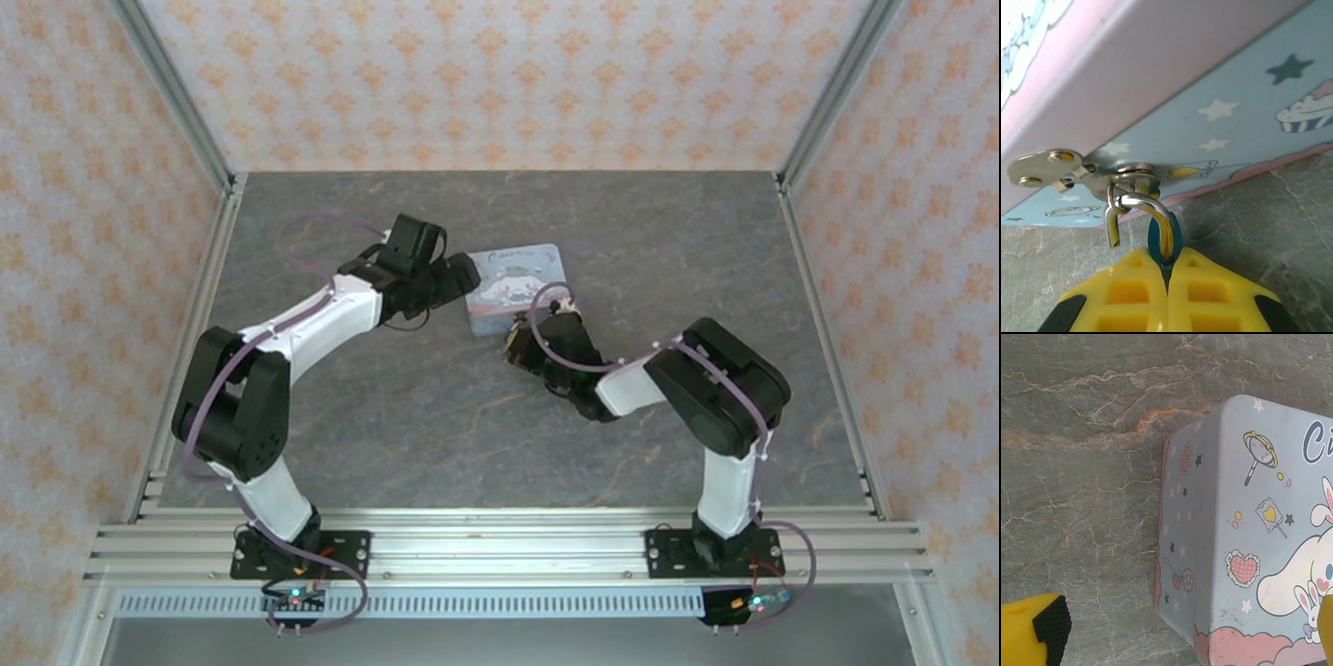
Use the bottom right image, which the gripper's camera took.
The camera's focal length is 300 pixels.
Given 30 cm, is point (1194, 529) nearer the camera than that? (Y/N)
Y

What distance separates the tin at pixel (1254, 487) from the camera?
It's about 13.6 cm away.

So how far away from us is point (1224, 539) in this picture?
That's 13.0 cm.

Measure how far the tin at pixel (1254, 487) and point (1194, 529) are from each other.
My estimate is 3.5 cm.

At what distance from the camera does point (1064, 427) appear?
It's roughly 17.8 cm from the lens.

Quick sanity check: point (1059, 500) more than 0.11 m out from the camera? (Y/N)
Y

